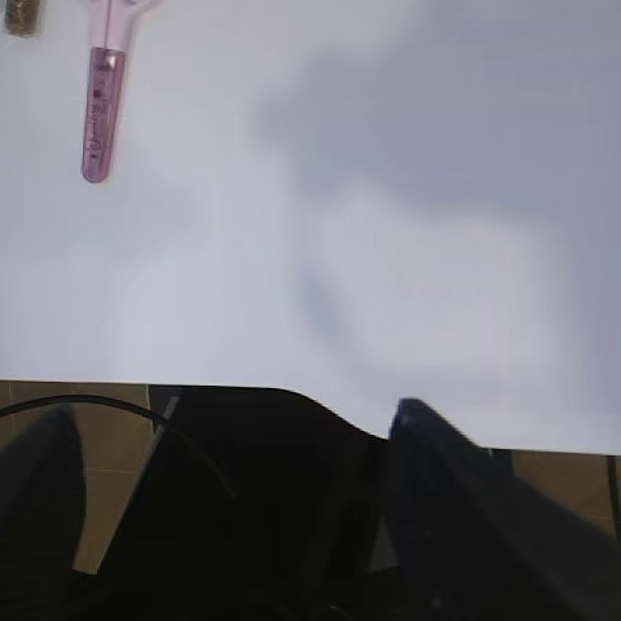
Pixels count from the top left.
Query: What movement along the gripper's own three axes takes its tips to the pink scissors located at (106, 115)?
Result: Left by 2.4 inches, up by 0.7 inches, forward by 9.5 inches.
